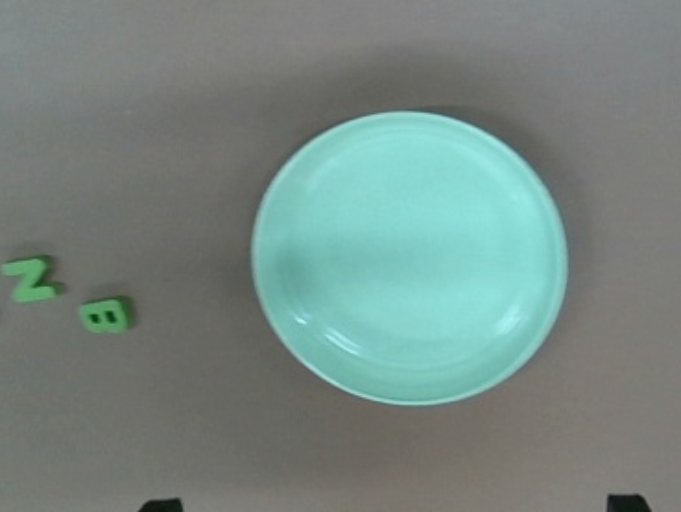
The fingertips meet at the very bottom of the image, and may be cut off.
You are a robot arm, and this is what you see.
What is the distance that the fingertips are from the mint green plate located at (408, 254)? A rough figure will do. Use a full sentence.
Measured at the fingertips, my distance to the mint green plate located at (408, 254) is 315 millimetres.
